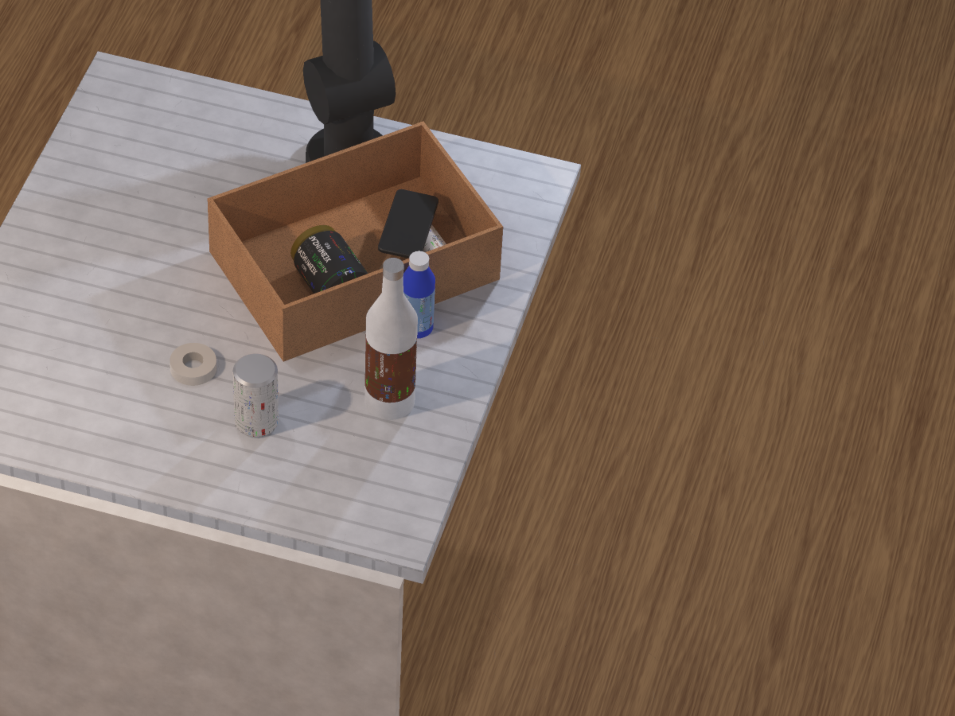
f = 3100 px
Prompt: How far off is the jar from whoever took this picture (meters)?
Response: 4.78 m

Prompt: The jar width (meters)?
Response: 0.08 m

Prompt: how wide the roll of tape is (meters)?
Response: 0.07 m

Prompt: Can you estimate how far the bottle located at (420,291) is from the roll of tape located at (192,373) (meters)?
Response: 0.37 m

Prompt: So how far away from us is the bottle located at (420,291) in this picture (meters)?
Response: 4.71 m

Prompt: What's the z-distance of the roll of tape from the camera (meters)?
Response: 4.70 m

